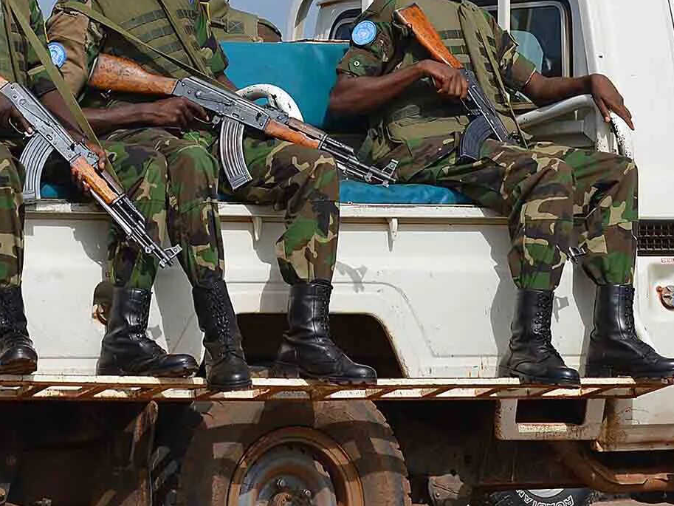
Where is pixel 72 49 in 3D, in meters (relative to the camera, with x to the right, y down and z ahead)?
(-0.92, -0.71, 7.96)

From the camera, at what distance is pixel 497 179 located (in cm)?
810

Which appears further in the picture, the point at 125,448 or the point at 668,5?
the point at 668,5

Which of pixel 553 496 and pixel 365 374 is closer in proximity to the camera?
pixel 365 374

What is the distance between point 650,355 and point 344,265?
1241mm

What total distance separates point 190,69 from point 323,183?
3.07 feet

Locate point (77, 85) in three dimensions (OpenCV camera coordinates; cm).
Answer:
(-90, -58, 793)

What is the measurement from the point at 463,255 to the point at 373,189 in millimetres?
396

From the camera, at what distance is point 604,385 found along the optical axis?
8.14 metres

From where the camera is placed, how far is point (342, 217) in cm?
767

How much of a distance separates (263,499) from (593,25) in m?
2.28

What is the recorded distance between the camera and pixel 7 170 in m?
6.89

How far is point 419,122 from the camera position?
842 centimetres

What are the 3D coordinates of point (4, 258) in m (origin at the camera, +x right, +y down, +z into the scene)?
(-1.00, 0.02, 6.83)

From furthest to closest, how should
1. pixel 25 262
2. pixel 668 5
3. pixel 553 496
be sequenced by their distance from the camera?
pixel 553 496, pixel 668 5, pixel 25 262

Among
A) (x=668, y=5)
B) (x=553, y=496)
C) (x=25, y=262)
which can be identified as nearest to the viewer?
(x=25, y=262)

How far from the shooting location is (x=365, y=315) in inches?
307

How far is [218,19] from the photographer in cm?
1049

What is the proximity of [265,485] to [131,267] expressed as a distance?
3.09 feet

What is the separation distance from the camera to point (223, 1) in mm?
10555

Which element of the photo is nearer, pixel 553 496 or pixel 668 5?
pixel 668 5

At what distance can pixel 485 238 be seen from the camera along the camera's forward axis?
809 centimetres

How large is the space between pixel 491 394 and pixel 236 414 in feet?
3.17
